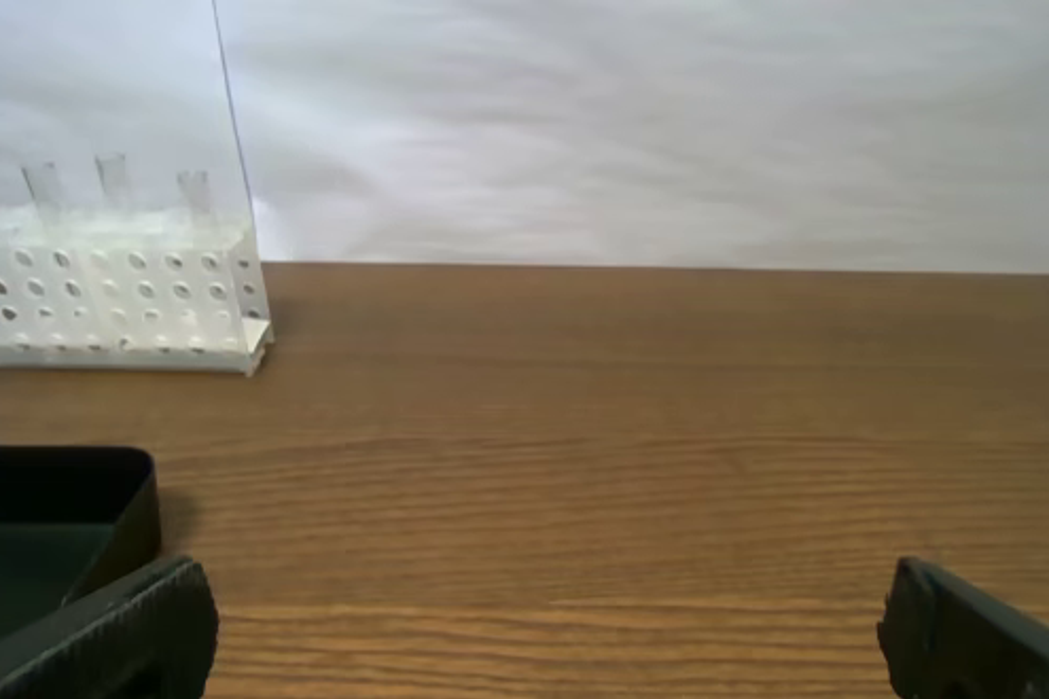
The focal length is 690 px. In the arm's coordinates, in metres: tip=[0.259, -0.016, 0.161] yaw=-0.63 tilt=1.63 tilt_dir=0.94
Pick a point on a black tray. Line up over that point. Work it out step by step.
Black tray: at (9, 526)
Going straight down, the gripper lands: below the picture
Gap right in the picture ≈ -0.262 m
Gap up in the picture ≈ 0.161 m
Picture right, in the arm's axes = (cos(yaw), sin(yaw)) = (cos(-0.63), sin(-0.63)) = (0.808, -0.589)
Picture up, in the arm's axes = (-sin(yaw), cos(yaw)) = (0.589, 0.808)
Move = gap right × picture right + gap up × picture up = -0.262 × (0.808, -0.589) + 0.161 × (0.589, 0.808) = (-0.117, 0.284) m
Goal = tip + move = (0.259, -0.016) + (-0.117, 0.284) = (0.142, 0.268) m
Distance to move = √((-0.117)² + 0.284²) = 0.307 m
Lined up before the move (within 0.02 m)? 0.307 ≥ 0.02, so no
